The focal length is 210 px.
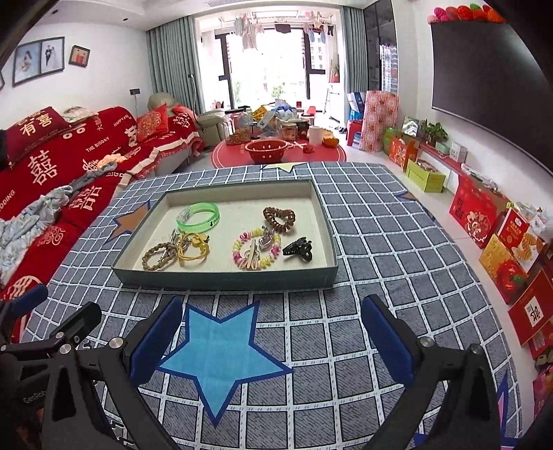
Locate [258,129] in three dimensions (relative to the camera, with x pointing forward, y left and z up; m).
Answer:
(1.169, 0.072, 0.644)

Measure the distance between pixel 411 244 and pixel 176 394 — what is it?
35.0cm

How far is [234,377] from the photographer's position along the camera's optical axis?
0.524ft

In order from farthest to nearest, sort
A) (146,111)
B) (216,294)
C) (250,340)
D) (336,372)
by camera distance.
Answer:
(146,111), (216,294), (250,340), (336,372)

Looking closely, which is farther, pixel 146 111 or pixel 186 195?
pixel 146 111

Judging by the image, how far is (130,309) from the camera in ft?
0.707

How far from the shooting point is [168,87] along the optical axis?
2452mm

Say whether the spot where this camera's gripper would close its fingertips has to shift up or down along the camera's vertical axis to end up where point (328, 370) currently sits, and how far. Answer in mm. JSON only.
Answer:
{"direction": "down", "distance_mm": 83}

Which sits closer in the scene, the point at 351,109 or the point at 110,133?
the point at 110,133

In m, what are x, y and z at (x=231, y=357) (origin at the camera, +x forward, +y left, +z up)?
(0.176, 0.037, -0.113)

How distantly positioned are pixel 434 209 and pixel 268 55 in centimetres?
422.7

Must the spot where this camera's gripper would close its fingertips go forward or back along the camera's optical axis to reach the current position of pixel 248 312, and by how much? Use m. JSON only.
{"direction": "forward", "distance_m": 0.085}

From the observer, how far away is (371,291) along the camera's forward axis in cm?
22.0

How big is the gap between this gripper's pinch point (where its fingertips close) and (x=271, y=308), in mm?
96

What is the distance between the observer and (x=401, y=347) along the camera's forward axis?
6.1 centimetres

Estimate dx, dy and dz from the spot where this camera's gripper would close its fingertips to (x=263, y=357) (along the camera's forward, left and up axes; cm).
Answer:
(4.6, 0.8, -7.5)

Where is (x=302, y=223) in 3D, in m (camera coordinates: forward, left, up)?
(0.324, -0.049, 0.021)

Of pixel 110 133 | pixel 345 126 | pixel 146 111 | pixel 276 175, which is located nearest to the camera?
pixel 276 175

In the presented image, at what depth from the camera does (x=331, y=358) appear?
0.548 feet

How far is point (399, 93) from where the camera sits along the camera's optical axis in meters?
1.725

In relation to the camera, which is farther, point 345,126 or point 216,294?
point 345,126

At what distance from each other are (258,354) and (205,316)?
7.3 centimetres

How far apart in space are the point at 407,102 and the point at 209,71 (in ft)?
11.037

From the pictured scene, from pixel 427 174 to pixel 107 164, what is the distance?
2.450 metres

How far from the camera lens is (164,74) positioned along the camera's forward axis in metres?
2.294

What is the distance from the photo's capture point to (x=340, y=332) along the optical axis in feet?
0.615

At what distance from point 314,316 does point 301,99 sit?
4.874m
